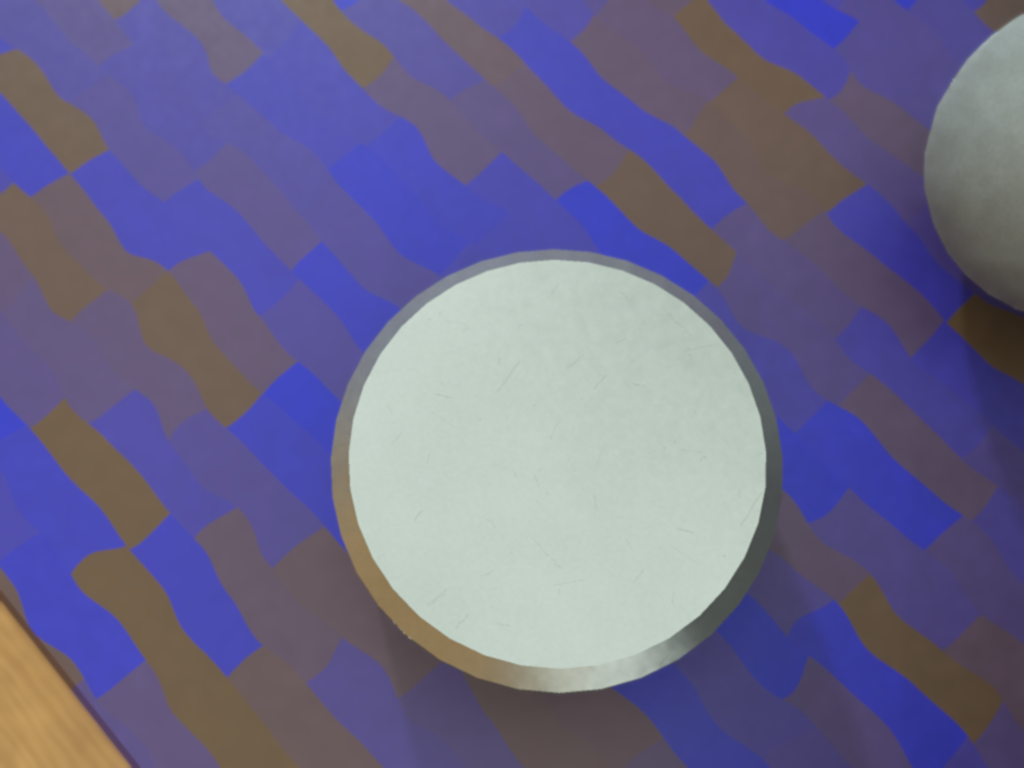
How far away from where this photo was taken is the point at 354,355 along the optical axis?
0.235 metres

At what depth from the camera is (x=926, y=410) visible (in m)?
0.230

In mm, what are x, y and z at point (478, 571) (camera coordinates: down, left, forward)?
(34, 6, 186)

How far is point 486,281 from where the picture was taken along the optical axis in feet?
0.664

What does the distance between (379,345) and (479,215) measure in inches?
2.26

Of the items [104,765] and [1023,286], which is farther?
[104,765]

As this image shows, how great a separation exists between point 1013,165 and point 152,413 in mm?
183

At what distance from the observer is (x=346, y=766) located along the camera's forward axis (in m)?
0.210

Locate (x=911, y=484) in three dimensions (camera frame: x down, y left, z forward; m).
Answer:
(0.022, -0.086, 0.225)

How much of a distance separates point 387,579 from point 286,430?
0.058 meters

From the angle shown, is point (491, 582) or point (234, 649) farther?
point (234, 649)

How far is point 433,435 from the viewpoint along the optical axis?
194mm

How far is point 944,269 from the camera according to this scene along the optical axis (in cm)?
24.0

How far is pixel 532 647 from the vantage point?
18.3 centimetres

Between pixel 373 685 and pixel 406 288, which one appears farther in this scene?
pixel 406 288

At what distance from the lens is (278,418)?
0.231 metres

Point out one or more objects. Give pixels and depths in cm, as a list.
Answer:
- can (556,471): 19.1 cm

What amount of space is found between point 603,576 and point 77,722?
29.60 inches
